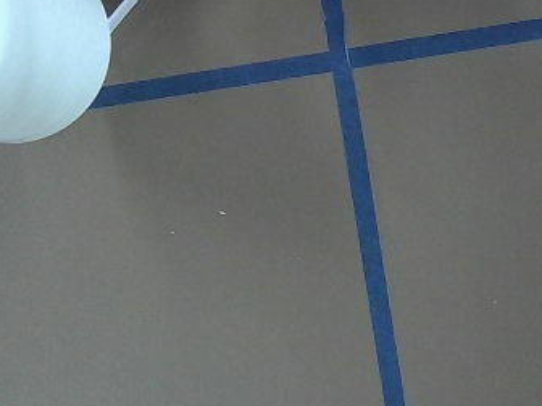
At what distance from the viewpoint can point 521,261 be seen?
1.180 ft

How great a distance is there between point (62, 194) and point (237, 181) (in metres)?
0.084

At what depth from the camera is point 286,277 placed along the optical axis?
0.363 metres

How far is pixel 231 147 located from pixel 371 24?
3.48 inches

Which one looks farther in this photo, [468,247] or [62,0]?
[468,247]

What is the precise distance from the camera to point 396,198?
358mm

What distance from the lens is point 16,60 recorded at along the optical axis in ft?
0.675

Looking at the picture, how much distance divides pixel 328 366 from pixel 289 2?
0.574 feet

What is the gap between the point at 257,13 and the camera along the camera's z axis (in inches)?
13.75

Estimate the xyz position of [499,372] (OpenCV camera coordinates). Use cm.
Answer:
(10.9, 8.1, 36.6)

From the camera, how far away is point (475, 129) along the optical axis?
0.353 meters

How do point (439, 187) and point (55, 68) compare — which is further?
point (439, 187)

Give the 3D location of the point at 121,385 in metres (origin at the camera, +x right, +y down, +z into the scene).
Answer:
(-0.072, 0.088, 0.371)

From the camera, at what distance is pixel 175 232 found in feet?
1.187

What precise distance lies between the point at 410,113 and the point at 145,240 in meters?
0.140

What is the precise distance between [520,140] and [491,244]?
0.167 feet

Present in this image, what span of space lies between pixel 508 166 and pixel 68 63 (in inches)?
8.43

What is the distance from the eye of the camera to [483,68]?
35.0 centimetres

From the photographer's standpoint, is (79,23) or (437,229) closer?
(79,23)

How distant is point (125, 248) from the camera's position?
0.363 meters

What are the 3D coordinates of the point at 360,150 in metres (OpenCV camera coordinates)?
(0.043, -0.025, 0.355)
